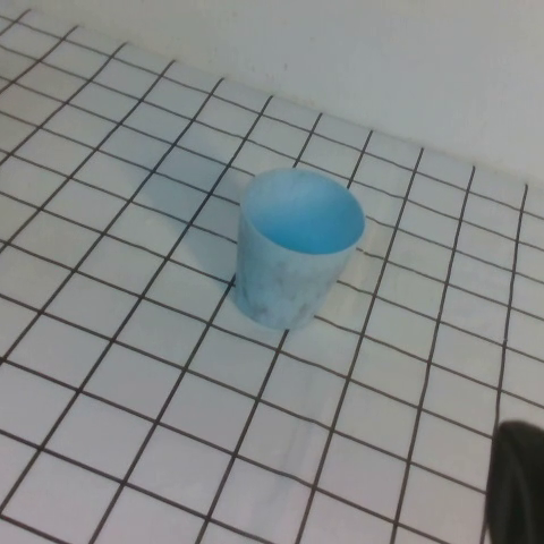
Operator: Give me the range from the camera to the light blue cup seen at (294, 254). Answer in a sentence.
Robot: The z-distance from the camera to the light blue cup seen at (294, 254) is 15.2 inches.
Operator: Report the point-to-point distance between the table seen at (136, 375) and the light blue cup seen at (294, 254). Answer in a sentence.
Robot: The straight-line distance between the table seen at (136, 375) and the light blue cup seen at (294, 254) is 4.7 inches.
Operator: Report the longest visible dimension of the light blue cup seen at (294, 254). Answer in a sentence.
Robot: Based on the photo, the length of the light blue cup seen at (294, 254) is estimated at 4.1 inches.
Operator: To pick up the light blue cup seen at (294, 254), how wide is it across? Answer in a sentence.
Robot: The estimated width of the light blue cup seen at (294, 254) is 2.6 inches.
